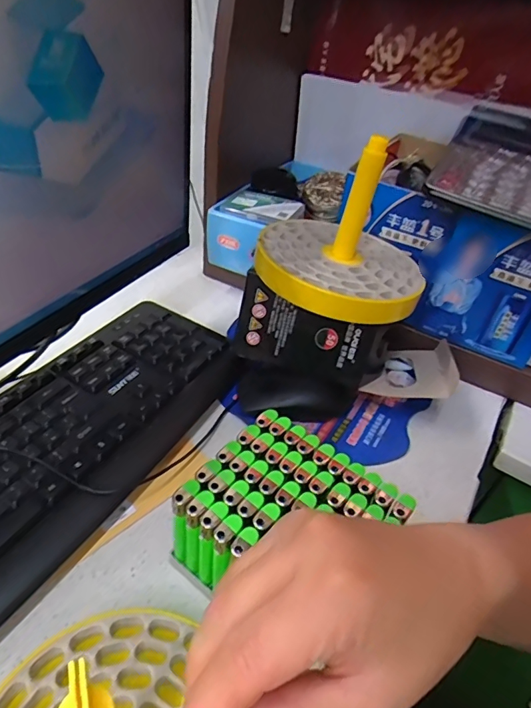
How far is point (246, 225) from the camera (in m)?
0.582
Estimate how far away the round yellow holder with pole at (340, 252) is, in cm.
43.6
